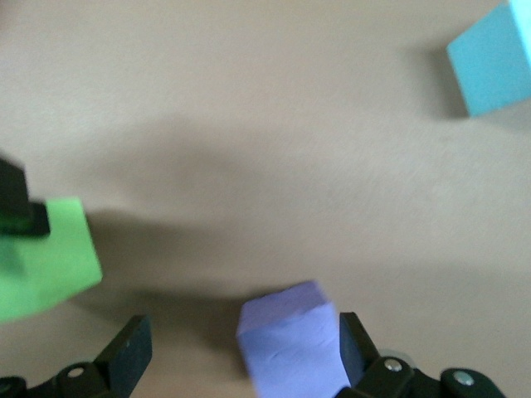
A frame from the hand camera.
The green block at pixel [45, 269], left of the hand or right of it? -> Pretty sure it's left.
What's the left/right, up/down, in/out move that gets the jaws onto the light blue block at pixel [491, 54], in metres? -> 0.157 m right, 0.149 m up and 0.060 m forward in the hand's frame.
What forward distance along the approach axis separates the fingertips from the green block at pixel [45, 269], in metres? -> Around 0.010 m forward.
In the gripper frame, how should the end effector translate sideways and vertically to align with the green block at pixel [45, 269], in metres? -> To line the gripper up with the green block at pixel [45, 269] in its own frame, it should move 0.108 m left and 0.022 m up.
